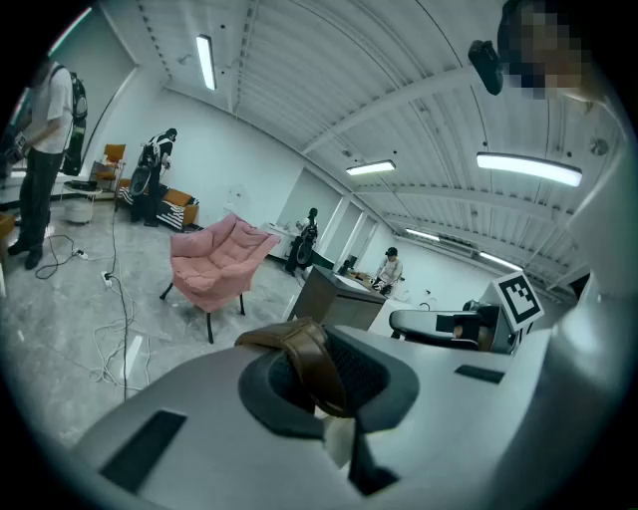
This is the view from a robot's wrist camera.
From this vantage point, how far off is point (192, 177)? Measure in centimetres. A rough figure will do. 239
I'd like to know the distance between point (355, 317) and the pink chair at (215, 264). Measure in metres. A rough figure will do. 1.37
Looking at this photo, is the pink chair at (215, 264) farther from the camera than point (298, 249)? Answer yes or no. no
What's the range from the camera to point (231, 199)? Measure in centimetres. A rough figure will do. 277
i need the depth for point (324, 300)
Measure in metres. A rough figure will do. 1.21
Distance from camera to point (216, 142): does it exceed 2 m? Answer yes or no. yes
